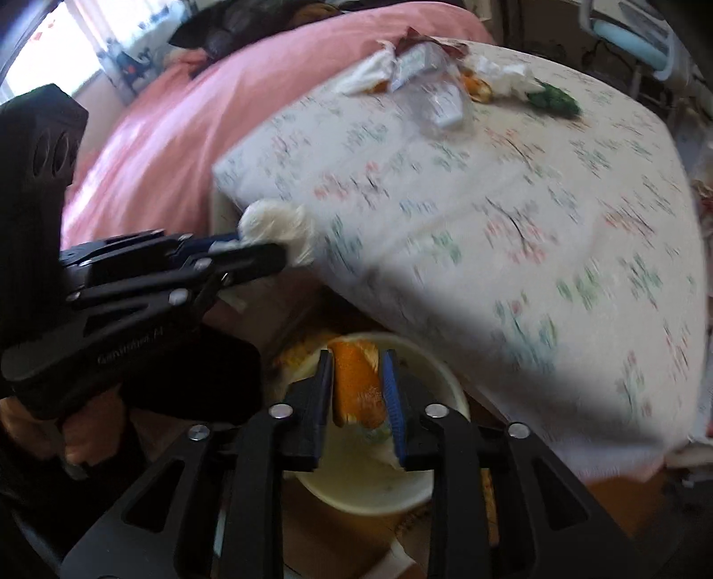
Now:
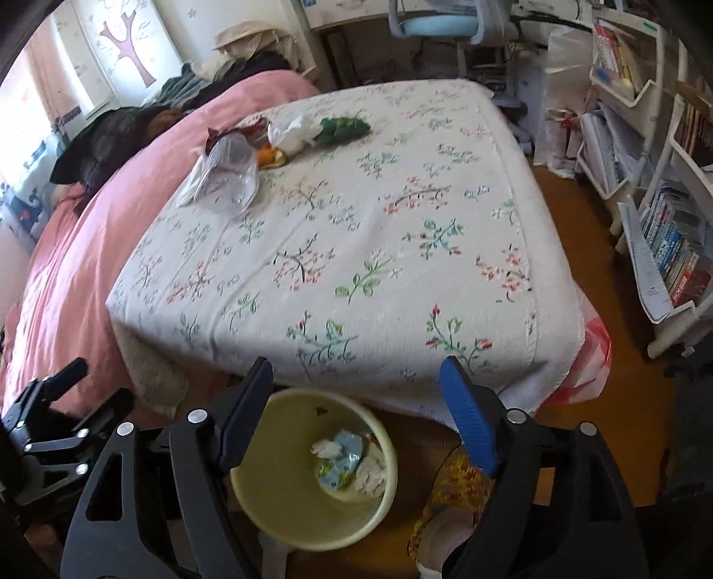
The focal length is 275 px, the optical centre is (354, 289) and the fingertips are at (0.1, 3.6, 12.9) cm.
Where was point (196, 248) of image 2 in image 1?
[366, 146]
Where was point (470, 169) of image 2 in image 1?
[669, 222]
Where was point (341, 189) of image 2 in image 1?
[559, 167]
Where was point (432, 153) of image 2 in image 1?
[639, 181]
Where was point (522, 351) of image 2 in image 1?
[661, 427]
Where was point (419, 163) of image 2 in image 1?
[629, 184]
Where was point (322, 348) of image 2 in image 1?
[527, 345]
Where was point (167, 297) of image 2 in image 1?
[315, 189]
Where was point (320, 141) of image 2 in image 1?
[531, 100]
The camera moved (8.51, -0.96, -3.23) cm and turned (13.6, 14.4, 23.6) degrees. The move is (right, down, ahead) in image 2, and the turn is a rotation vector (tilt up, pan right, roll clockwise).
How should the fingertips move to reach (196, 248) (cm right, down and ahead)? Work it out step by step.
Same point in image 1: (366, 146)
Lens distortion: too large to triangulate
Depth: about 25.2 cm
Right of the camera: about -16.6 cm
Down from the camera: about -4.3 cm
From the fingertips = (right, down, depth) - fingertips = (-16.6, -4.3, 25.2) - (0.1, 3.6, 12.9) = (-16.7, -7.9, 12.3) cm
Between the fingers? no
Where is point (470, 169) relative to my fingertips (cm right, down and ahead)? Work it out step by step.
Same point in image 1: (669, 222)
Lens distortion: too large to triangulate
Depth: about 21.2 cm
Right of the camera: about 10.2 cm
Down from the camera: about -10.6 cm
From the fingertips = (right, down, depth) - fingertips = (10.2, -10.6, 21.2) - (0.1, 3.6, 12.9) = (10.1, -14.2, 8.3) cm
Between the fingers? no
